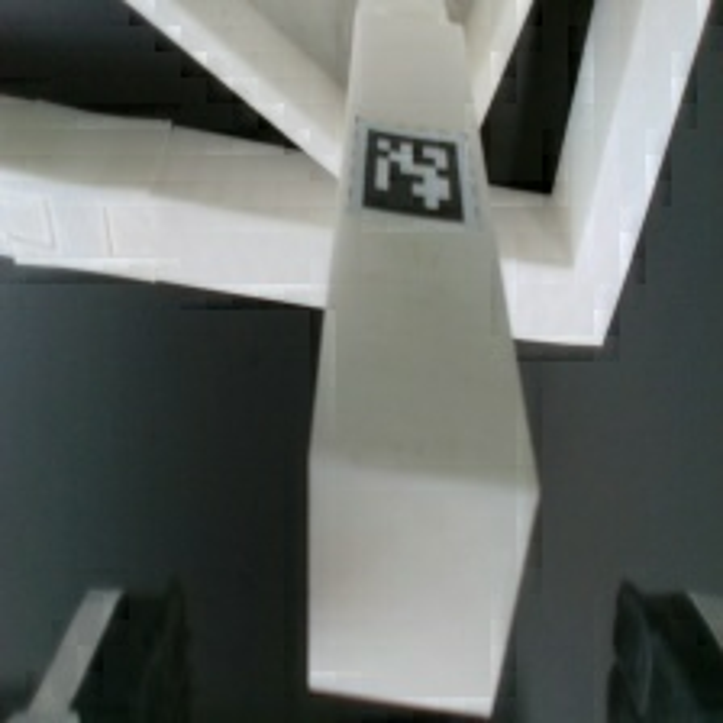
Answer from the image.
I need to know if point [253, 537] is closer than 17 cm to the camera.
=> Nope.
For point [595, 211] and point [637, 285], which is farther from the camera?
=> Point [637, 285].
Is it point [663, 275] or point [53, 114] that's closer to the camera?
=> Point [53, 114].
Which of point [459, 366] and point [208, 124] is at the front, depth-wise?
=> Point [459, 366].
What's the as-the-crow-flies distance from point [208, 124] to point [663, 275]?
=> 19.6 cm.
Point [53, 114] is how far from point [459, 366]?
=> 18.3 cm.
